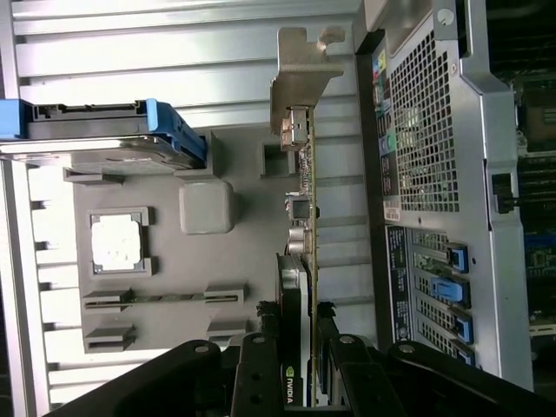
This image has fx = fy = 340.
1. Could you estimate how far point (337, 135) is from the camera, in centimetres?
33.3 centimetres
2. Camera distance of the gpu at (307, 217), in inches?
6.1 inches
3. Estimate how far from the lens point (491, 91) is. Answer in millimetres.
167 millimetres
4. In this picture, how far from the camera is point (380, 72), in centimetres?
29.8 centimetres
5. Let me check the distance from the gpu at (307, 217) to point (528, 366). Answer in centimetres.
13.6 centimetres
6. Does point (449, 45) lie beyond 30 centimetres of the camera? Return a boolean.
False
